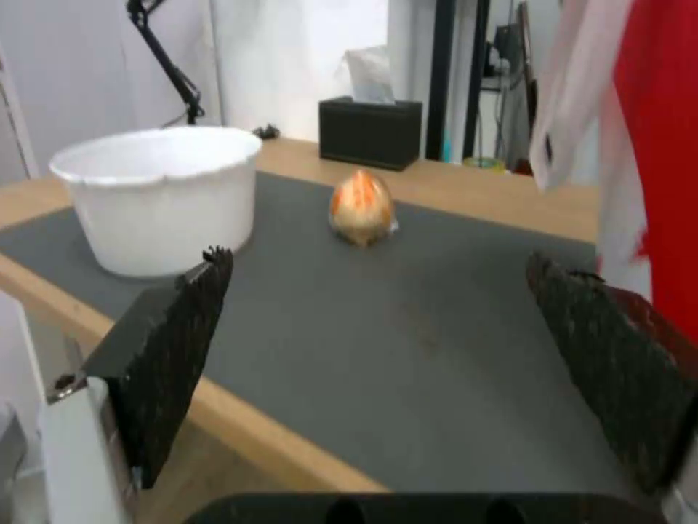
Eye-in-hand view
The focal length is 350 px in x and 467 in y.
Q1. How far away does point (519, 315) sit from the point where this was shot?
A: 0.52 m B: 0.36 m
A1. B

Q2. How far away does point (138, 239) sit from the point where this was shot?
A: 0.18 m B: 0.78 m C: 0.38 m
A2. C

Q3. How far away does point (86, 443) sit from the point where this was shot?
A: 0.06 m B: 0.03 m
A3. A

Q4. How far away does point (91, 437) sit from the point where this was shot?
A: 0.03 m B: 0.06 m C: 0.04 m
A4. B

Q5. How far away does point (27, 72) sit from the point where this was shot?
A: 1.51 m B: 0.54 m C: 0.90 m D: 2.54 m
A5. C

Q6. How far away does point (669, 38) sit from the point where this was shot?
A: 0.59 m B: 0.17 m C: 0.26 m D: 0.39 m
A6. B

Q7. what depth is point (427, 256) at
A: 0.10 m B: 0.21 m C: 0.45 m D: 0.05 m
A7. C

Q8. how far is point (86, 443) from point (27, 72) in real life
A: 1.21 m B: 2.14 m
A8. A

